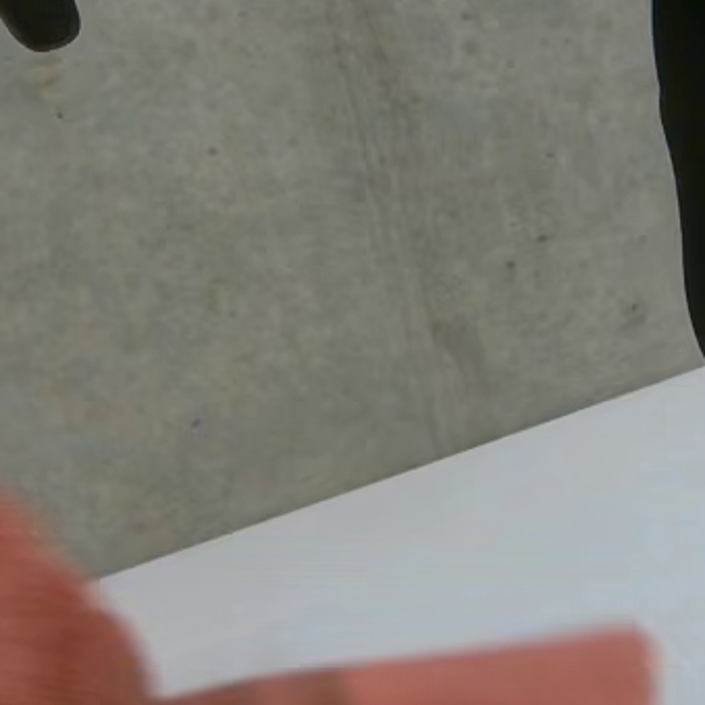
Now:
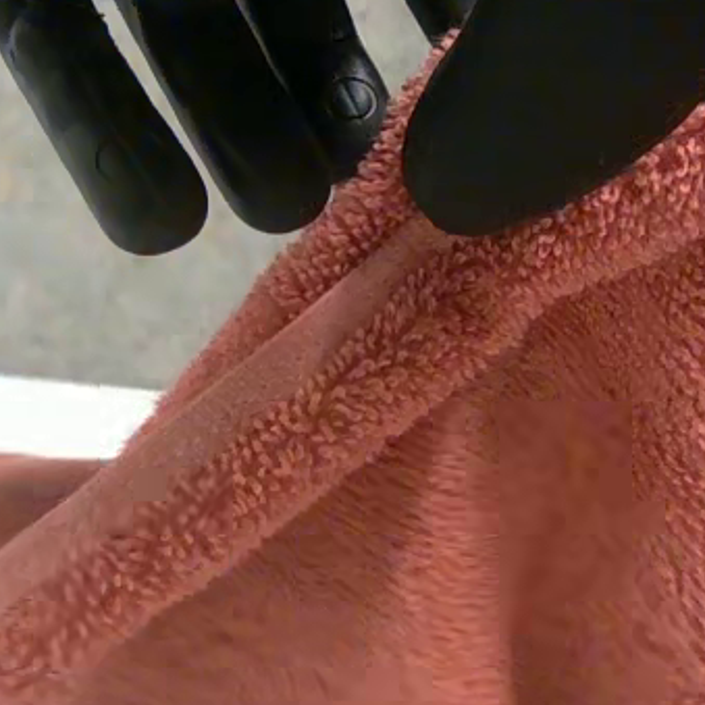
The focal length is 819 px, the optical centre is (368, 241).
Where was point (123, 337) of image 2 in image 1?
[210, 492]
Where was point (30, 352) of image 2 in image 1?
[138, 539]
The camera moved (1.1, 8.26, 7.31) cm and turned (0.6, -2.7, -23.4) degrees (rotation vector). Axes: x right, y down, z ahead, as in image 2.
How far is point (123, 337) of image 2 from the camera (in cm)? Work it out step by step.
Same point in image 1: (210, 492)
Lens distortion: small
Without the rotation = (210, 492) rotated by (-0.6, 2.7, 23.4) degrees = (161, 423)
Parallax in y = 423 - 337 = 86 px
Pixels from centre = 423 - 241 = 182 px
Depth = (focal length * move down - pixels from centre * move ahead) / parallax = (819 * 8.26 - 182 * 7.31) / 86 = (6764.94 - 1330.42) / 86 = 5434.52 / 86 = 63.2 cm
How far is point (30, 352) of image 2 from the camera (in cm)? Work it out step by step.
Same point in image 1: (138, 539)
Lens distortion: small
Without the rotation = (138, 539) rotated by (-0.6, 2.7, 23.4) degrees = (78, 437)
Parallax in y = 437 - 352 = 85 px
Pixels from centre = 437 - 241 = 196 px
Depth = (focal length * move down - pixels from centre * move ahead) / parallax = (819 * 8.26 - 196 * 7.31) / 85 = (6764.94 - 1432.76) / 85 = 5332.18 / 85 = 62.7 cm
